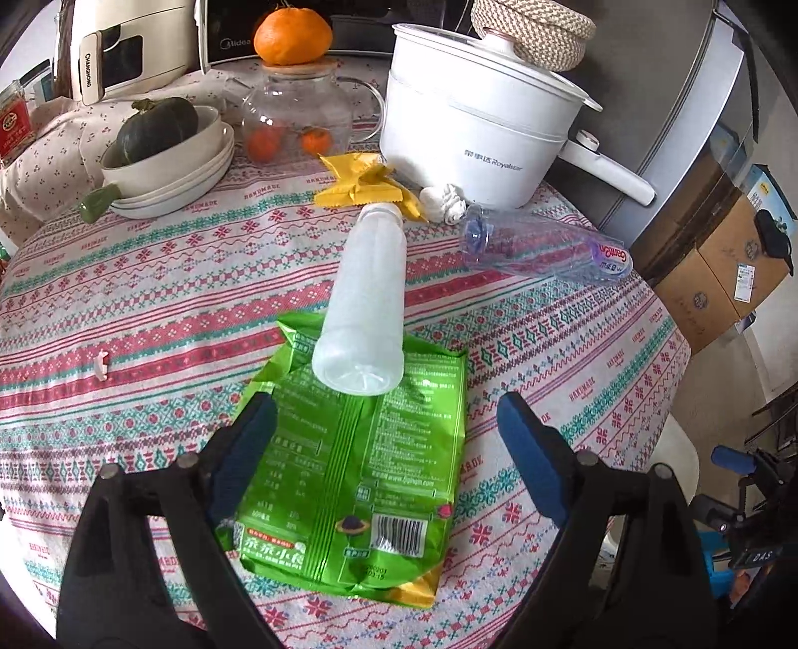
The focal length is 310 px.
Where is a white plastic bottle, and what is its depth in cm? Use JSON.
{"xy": [358, 357], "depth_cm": 15.1}
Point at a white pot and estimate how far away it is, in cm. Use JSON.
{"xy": [475, 118], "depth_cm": 22.8}
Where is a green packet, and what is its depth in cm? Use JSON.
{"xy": [347, 505], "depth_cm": 14.6}
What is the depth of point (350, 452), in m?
0.17
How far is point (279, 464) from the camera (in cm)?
14.8
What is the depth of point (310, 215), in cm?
28.0
